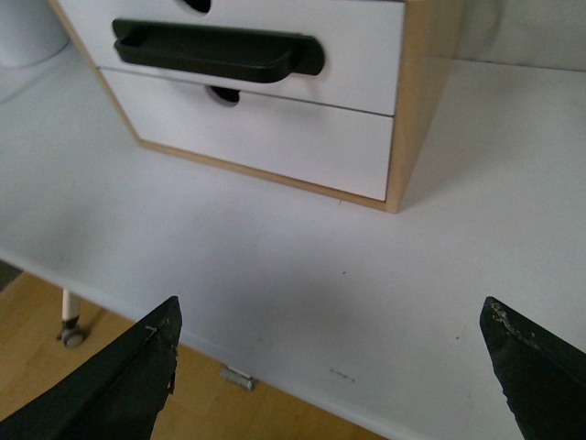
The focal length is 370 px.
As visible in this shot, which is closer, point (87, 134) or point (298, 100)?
point (298, 100)

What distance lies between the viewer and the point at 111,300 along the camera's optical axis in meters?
0.350

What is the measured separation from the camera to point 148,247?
38.2 centimetres

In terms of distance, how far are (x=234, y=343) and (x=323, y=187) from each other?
175 millimetres

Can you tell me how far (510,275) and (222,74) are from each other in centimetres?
28.5

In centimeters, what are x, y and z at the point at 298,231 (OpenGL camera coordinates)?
(0.5, -0.7, -36.6)

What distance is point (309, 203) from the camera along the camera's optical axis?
0.385m

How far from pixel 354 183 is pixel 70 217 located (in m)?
0.335

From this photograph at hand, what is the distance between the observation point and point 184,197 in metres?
0.419

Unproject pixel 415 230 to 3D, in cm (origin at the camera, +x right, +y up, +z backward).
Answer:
(11.6, -0.6, -34.8)

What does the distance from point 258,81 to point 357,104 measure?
2.97 inches

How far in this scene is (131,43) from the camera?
0.992ft

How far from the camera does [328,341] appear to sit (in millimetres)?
295

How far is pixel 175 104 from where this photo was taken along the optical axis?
0.375m

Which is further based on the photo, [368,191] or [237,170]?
[237,170]

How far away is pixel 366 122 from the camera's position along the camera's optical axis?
0.926 ft

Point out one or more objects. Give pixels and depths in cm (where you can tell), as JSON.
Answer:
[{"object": "drawer", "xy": [358, 45], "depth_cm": 23.5}, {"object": "wood floor", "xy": [46, 357]}]
